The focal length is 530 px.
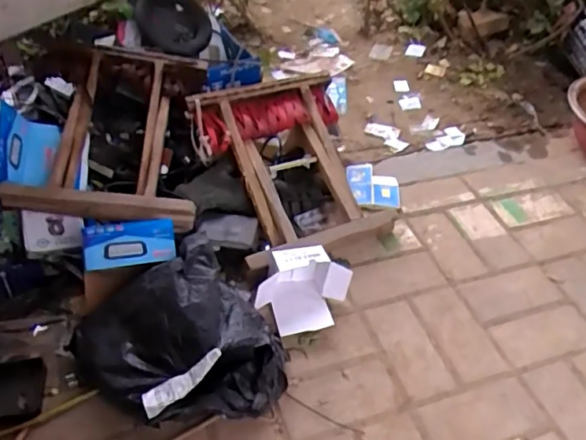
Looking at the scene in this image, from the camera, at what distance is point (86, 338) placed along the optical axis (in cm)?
83.6

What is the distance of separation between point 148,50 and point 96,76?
0.129 m

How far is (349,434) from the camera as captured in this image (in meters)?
0.785

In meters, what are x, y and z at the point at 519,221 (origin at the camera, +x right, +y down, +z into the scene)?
(0.489, 0.003, 1.141)

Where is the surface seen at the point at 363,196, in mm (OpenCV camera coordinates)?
(156, -52, 1185)

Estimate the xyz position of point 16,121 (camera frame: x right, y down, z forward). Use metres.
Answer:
(-0.521, -0.185, 1.020)

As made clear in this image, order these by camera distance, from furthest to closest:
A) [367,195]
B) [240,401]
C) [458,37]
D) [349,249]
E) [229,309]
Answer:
[458,37] → [367,195] → [349,249] → [229,309] → [240,401]

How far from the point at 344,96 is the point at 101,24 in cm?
72.7

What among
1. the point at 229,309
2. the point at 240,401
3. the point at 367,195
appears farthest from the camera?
the point at 367,195

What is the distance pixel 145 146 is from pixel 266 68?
0.805 meters

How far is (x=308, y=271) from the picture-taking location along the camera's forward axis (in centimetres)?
100.0

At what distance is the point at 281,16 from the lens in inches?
84.45

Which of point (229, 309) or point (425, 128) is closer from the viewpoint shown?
point (229, 309)

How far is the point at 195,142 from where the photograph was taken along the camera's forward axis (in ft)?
3.568

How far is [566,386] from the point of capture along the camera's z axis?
0.851 m

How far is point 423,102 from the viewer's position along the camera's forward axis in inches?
60.73

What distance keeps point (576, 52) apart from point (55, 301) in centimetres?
154.0

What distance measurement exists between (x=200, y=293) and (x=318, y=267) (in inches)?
10.21

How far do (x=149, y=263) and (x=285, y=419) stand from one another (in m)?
0.333

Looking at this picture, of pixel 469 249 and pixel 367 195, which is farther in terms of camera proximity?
pixel 367 195

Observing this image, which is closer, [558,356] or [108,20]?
[558,356]

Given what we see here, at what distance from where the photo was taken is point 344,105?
1608 mm

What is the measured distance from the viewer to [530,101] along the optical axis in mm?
1566
